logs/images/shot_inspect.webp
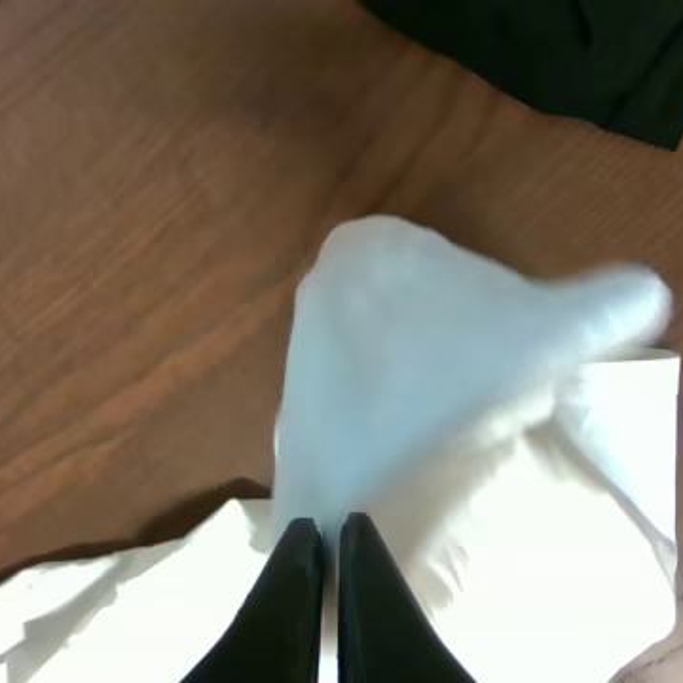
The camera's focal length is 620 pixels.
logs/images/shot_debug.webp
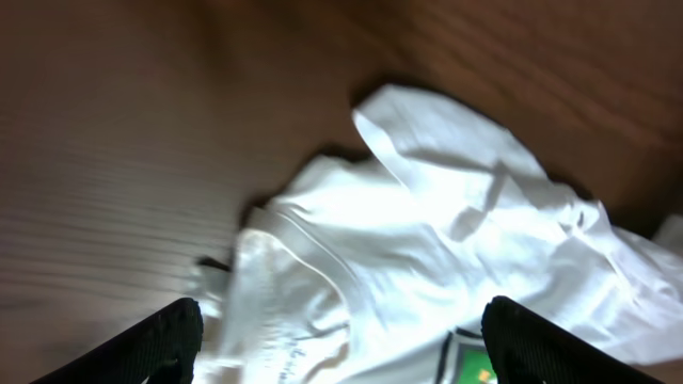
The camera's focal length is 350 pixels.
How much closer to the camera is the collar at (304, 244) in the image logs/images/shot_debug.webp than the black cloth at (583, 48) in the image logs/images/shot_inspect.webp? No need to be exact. 5 centimetres
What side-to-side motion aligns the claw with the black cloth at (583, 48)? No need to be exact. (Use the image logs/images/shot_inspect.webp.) right: 11 centimetres
